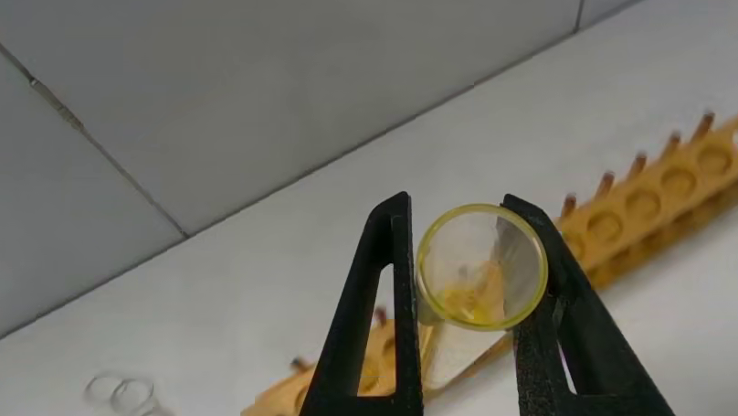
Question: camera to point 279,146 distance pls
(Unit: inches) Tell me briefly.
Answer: Point 279,146 lies at roughly 18.4 inches from the camera.

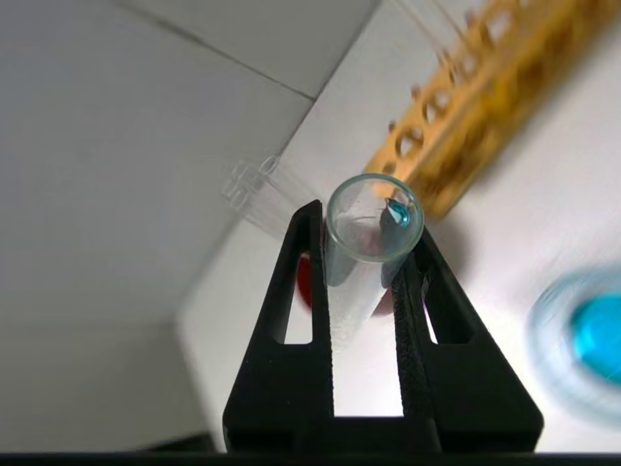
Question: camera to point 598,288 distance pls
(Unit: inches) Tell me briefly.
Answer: Point 598,288 lies at roughly 10.7 inches from the camera.

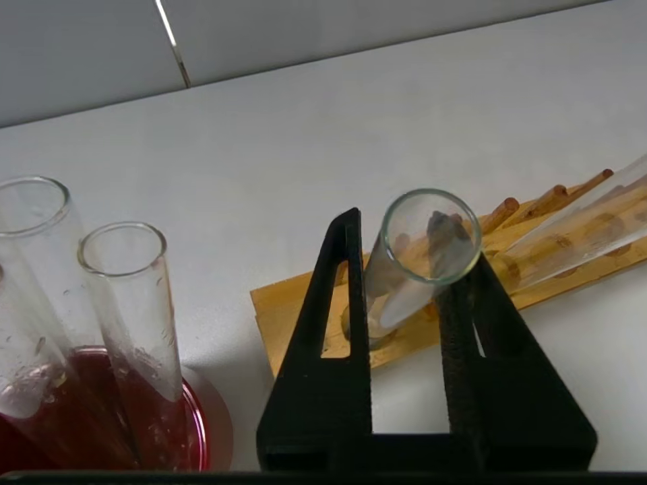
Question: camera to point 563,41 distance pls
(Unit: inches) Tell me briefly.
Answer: Point 563,41 lies at roughly 13.2 inches from the camera.

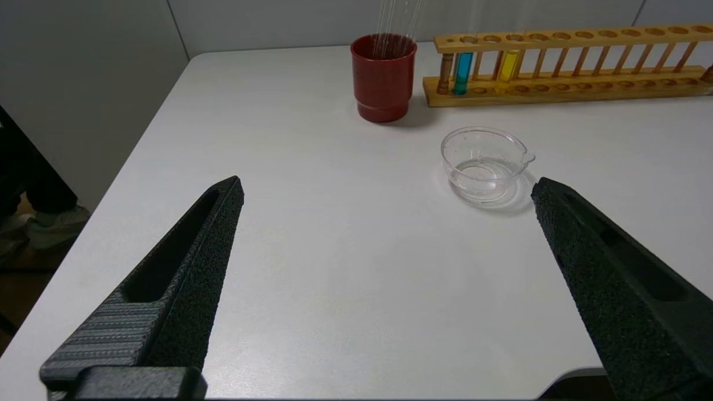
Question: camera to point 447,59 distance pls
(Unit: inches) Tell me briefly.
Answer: Point 447,59 lies at roughly 18.9 inches from the camera.

